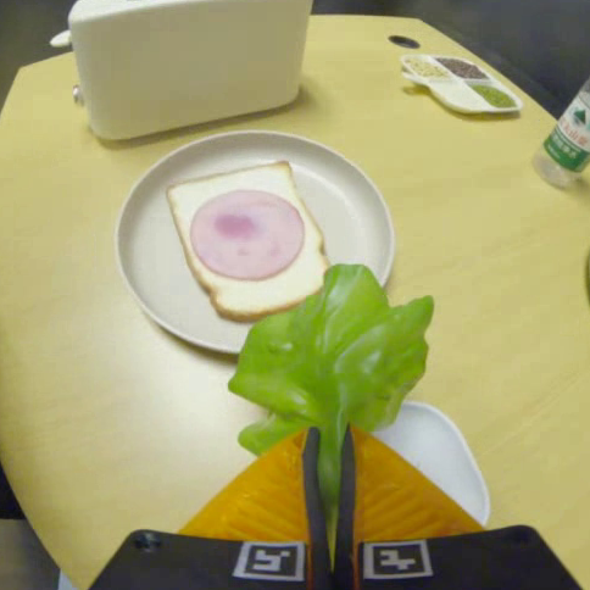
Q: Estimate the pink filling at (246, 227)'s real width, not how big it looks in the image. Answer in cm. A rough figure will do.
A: ~8 cm
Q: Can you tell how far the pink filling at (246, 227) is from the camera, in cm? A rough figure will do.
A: ~28 cm
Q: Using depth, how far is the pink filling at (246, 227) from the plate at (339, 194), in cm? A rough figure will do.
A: ~9 cm
